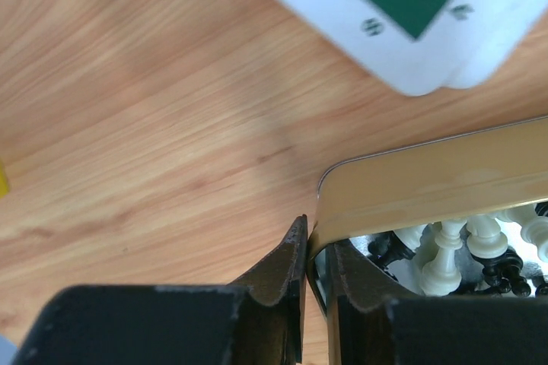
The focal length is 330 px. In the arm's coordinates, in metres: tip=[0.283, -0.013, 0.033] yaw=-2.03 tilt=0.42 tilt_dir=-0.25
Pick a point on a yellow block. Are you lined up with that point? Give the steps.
Yellow block: pixel (0, 185)
Spot straight below the gripper: (322, 198)
Offset right in the image ~ -0.173 m
Offset up in the image ~ 0.000 m
Image right, in the arm's axes = (cos(yaw), sin(yaw)) = (cos(-2.03), sin(-2.03)) = (-0.443, -0.896)
Image up, in the arm's axes = (-sin(yaw), cos(yaw)) = (0.896, -0.443)
Move = offset right * image right + offset up * image up = -0.173 * (-0.443, -0.896) + 0.000 * (0.896, -0.443) = (0.077, 0.155) m
Target = tip + move = (0.283, -0.013) + (0.077, 0.155) = (0.360, 0.142) m
Distance to move = sqrt(0.077**2 + 0.155**2) = 0.173 m
Lined up (within 0.02 m)? 0.173 >= 0.02, so no
